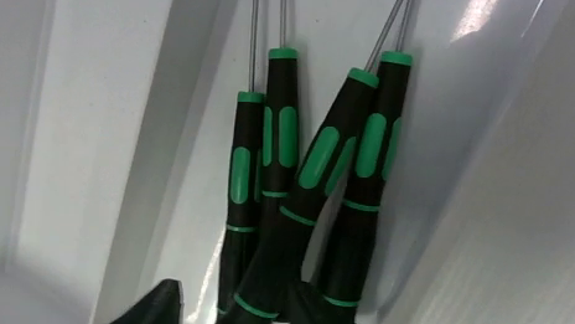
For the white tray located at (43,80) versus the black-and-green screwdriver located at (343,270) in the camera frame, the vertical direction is up.
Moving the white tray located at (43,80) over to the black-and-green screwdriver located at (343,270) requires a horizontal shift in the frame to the right.
